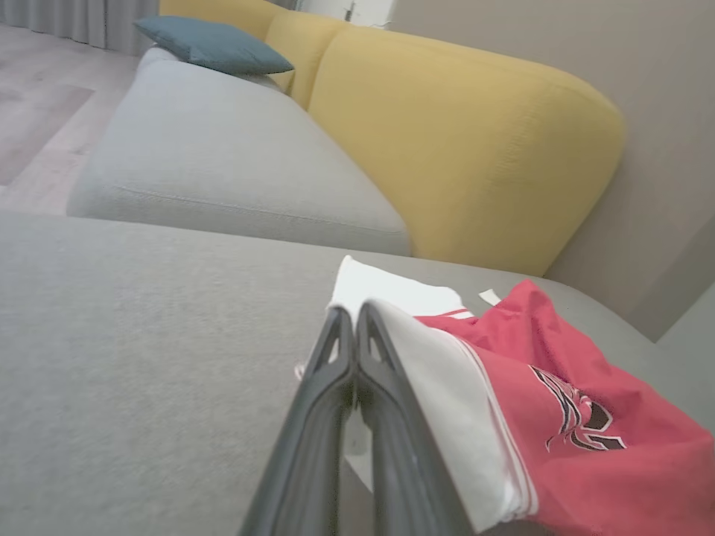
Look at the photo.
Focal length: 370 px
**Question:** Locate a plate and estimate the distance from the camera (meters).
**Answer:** I can't see the plate here.

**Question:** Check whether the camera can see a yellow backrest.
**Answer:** yes

